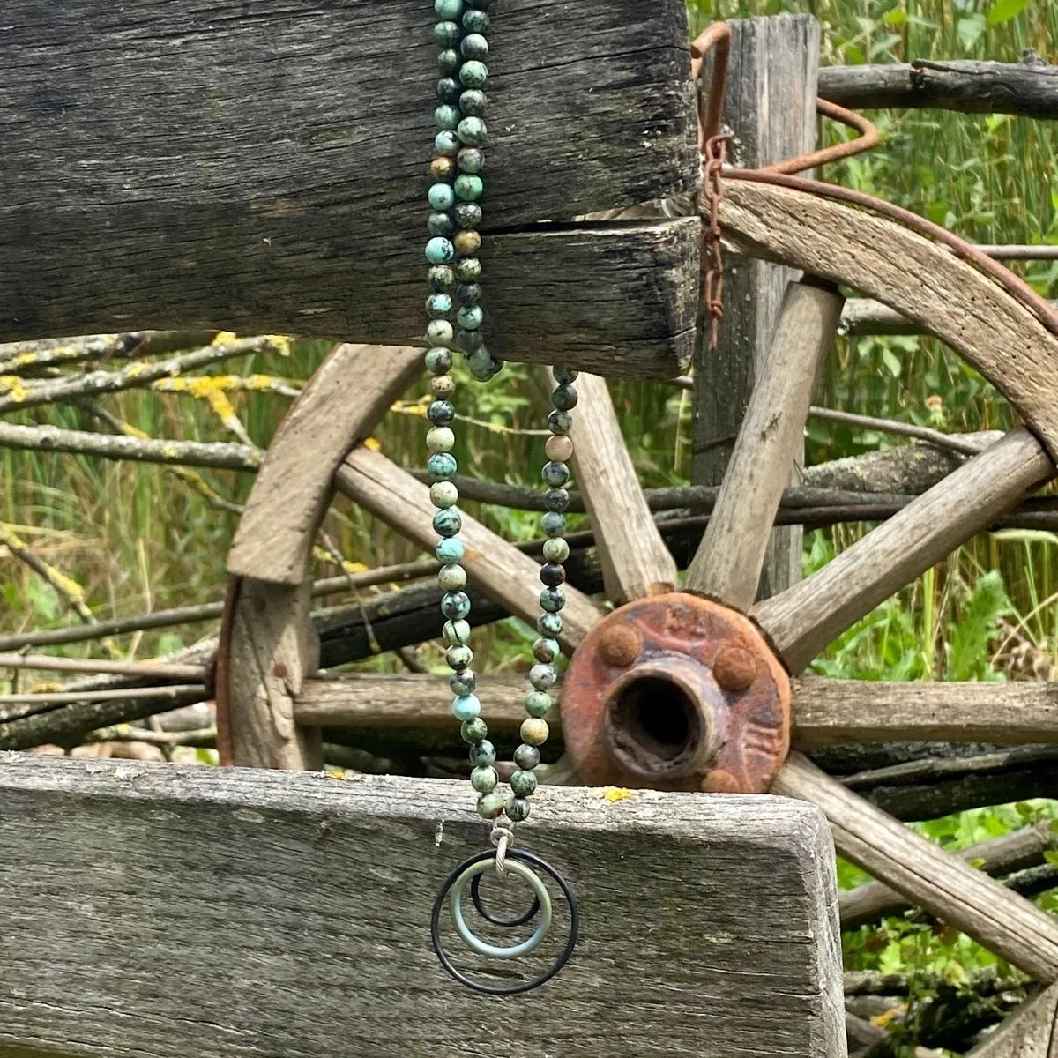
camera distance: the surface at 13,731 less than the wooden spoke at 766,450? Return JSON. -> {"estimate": false}
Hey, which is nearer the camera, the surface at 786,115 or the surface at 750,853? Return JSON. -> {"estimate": "surface at 750,853"}
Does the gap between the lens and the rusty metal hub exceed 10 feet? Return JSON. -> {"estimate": false}
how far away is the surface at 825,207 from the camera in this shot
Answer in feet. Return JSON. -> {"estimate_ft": 4.9}
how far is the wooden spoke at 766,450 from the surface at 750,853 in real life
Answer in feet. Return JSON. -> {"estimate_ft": 2.2}
